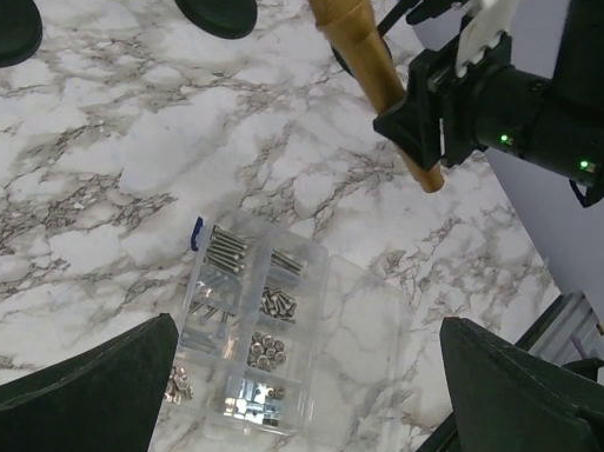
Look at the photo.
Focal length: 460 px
lateral delta fingertips to the microphone at (x=365, y=60)
(in centimeters) 3.6 centimeters right
Teleop check — nudging the hand 20 centimeters forward, would it still be short of the microphone at (x=365, y=60)? yes
